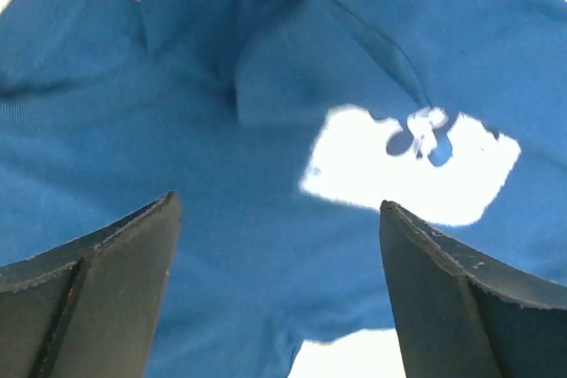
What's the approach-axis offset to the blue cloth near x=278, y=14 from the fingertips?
The forward distance from the fingertips along the gripper's axis to the blue cloth near x=278, y=14 is 119 mm.
